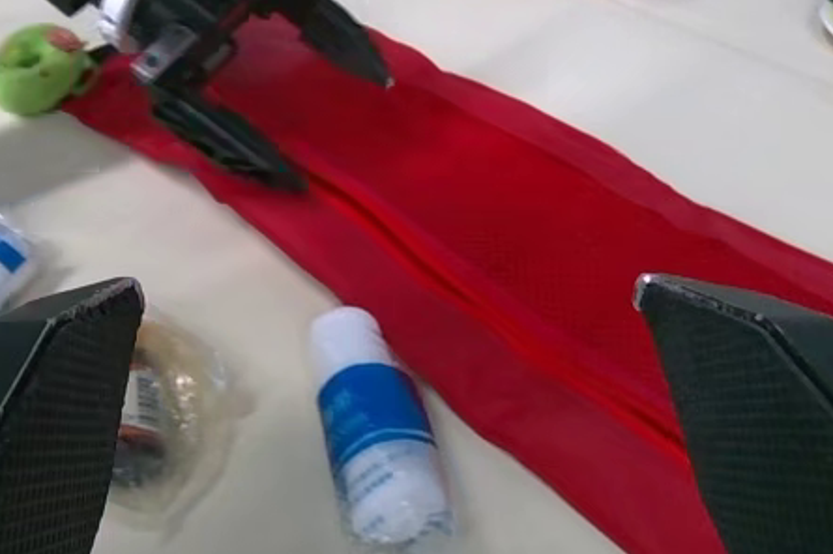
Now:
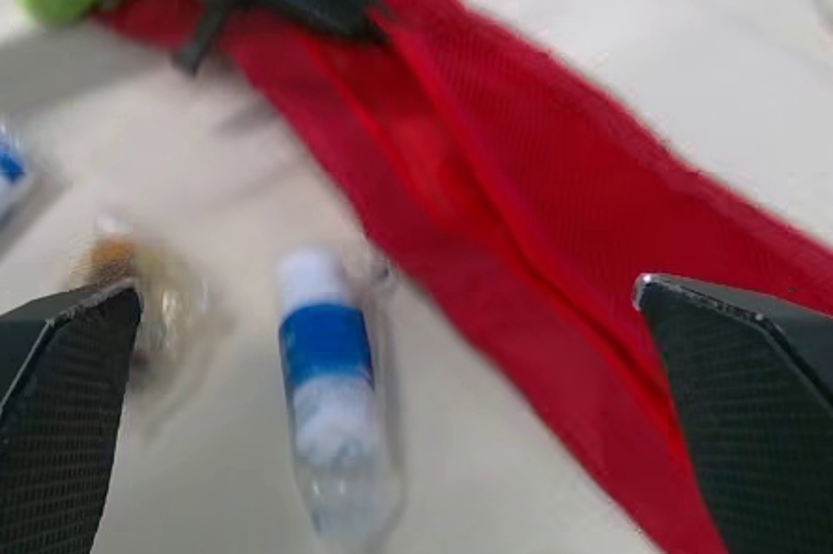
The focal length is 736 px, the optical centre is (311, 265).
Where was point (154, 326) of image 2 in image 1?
[168, 406]
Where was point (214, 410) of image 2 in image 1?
[240, 496]
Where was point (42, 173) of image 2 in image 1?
[42, 258]
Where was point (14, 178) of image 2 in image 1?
[13, 265]
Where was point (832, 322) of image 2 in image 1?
on the gripper
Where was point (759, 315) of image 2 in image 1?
on the gripper
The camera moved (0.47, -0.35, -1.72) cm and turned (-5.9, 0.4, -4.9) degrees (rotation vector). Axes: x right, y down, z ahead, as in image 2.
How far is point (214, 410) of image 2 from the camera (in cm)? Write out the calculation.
In image 1: (240, 496)
Lens distortion: small
Without the rotation = (240, 496) rotated by (5.9, -0.4, 4.9) degrees = (221, 408)
Parallax in x = 221 − 214 = 7 px, too small to triangulate
Depth by eye ≈ 25.7 cm
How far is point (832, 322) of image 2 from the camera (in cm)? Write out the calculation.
In image 1: it moves with the camera, so can't triangulate
Depth by eye ≈ 7.4 cm
